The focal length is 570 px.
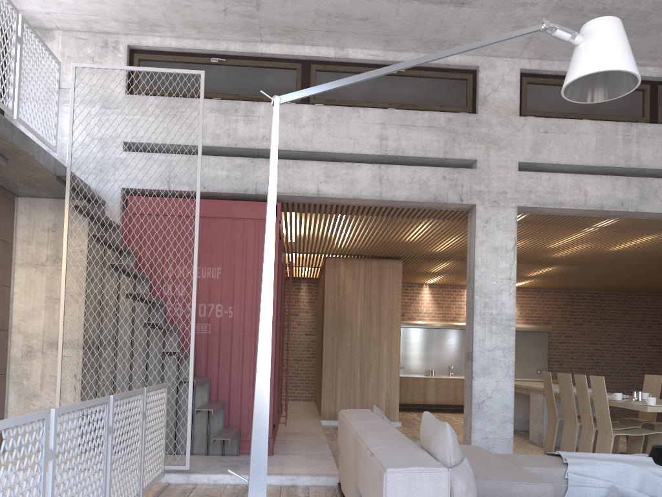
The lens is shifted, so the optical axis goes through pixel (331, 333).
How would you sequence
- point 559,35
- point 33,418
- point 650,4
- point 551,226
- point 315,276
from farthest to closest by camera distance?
point 315,276 → point 551,226 → point 650,4 → point 559,35 → point 33,418

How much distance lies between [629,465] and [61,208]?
21.6 feet

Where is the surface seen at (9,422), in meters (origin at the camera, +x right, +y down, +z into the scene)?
(-1.45, 0.40, 2.55)

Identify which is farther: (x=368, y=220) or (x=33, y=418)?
(x=368, y=220)

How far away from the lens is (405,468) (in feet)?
9.28

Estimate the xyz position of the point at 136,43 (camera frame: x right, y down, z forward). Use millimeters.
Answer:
(-2354, -3511, 6847)

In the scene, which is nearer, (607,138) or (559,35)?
(559,35)

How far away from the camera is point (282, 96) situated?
3088mm

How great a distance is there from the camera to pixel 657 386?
8127mm

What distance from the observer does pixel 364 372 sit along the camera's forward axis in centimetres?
1079

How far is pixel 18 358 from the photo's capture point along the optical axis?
6.63m

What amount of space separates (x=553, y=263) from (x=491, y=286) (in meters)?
4.85

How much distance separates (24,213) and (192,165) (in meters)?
2.04

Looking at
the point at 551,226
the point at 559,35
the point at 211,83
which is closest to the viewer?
the point at 559,35

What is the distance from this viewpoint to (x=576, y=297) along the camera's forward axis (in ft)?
49.9

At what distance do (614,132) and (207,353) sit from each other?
579 cm

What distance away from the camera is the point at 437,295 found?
49.1ft

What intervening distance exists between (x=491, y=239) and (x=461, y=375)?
7.93 metres

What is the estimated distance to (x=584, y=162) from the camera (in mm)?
7125

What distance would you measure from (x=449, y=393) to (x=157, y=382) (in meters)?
8.70

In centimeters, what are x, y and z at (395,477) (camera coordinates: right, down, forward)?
(32, 71, 281)

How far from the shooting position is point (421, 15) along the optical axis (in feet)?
20.7

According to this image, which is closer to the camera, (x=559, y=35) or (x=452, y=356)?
(x=559, y=35)
